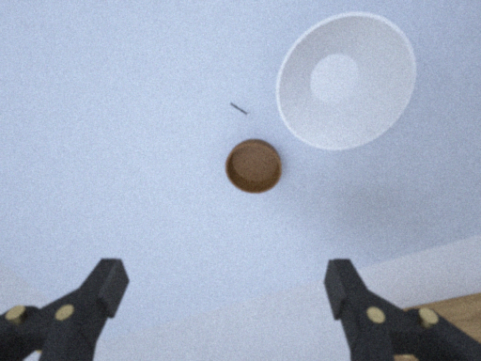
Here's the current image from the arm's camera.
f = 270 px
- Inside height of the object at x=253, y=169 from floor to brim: 2.2 centimeters
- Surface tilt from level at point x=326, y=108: 55 degrees
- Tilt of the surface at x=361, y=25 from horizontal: 58 degrees
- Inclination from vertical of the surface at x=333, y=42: 34 degrees
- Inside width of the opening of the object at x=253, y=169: 6.4 centimeters
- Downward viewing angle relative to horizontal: 58 degrees
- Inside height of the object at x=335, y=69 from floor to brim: 4.8 centimeters
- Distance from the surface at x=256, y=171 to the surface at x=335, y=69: 14.9 centimeters
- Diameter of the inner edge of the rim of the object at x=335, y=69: 11.1 centimeters
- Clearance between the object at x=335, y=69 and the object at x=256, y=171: 4.7 centimeters
